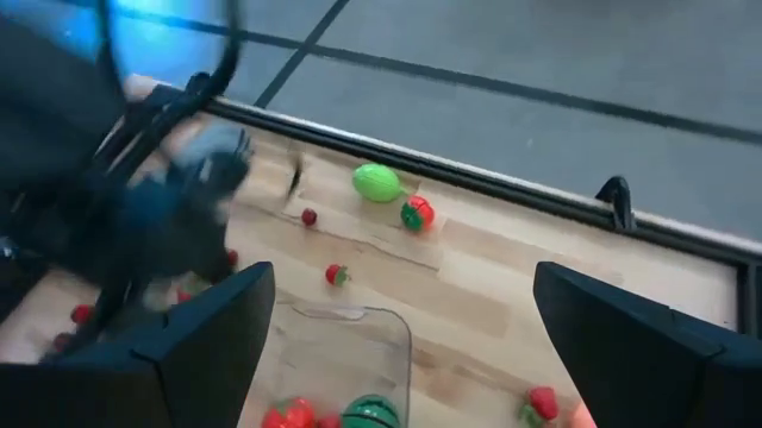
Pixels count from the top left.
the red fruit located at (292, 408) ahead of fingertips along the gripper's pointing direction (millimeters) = 205
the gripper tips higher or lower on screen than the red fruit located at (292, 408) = higher
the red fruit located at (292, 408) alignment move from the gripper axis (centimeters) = 10.0 left, 27.3 down
